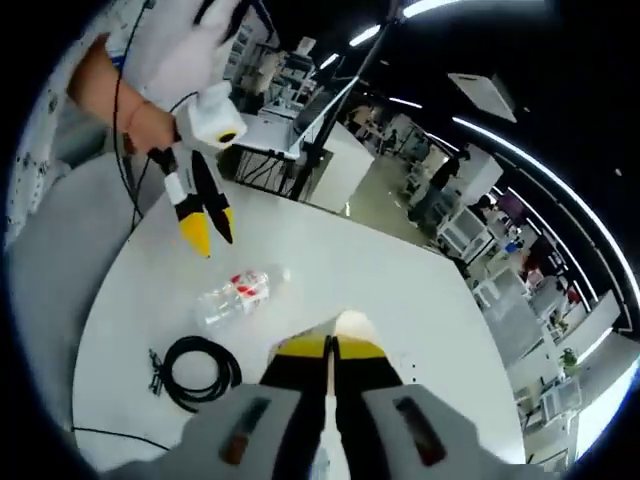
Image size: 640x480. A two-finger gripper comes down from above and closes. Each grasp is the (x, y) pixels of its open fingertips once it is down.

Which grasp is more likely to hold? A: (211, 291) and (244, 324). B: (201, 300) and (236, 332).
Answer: A

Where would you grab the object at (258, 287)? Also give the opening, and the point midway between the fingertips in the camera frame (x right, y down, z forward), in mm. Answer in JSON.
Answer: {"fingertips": [[221, 282], [261, 316]], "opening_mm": 83, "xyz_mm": [-134, 84, 290]}

